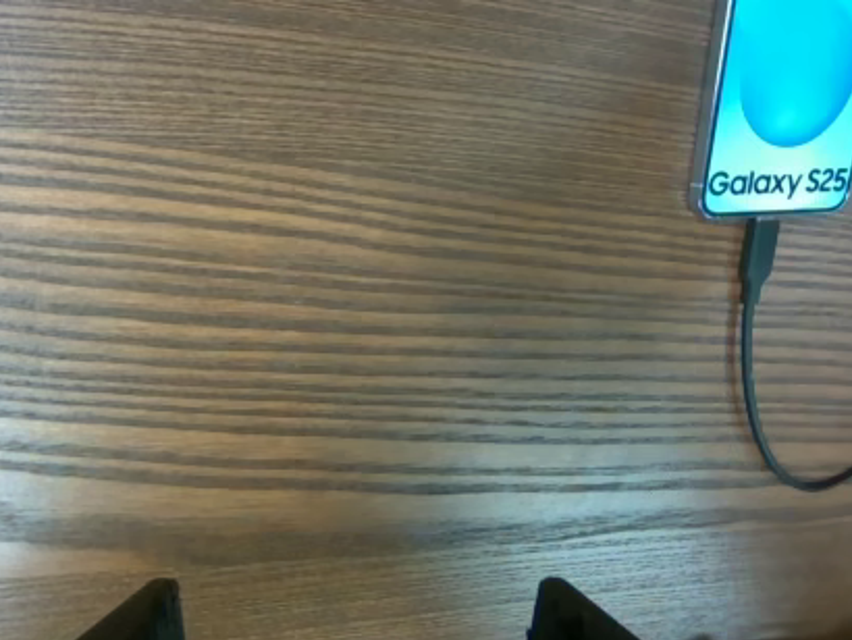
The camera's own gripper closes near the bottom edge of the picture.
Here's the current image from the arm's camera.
Question: find the forward offset of the phone near (x=799, y=48) from the fingertips along the approach axis
Answer: 197 millimeters.

Question: For alignment with the phone near (x=799, y=48), how should the TCP move across and up or down in its own frame?
Answer: Right by 157 millimeters, then up by 72 millimeters.

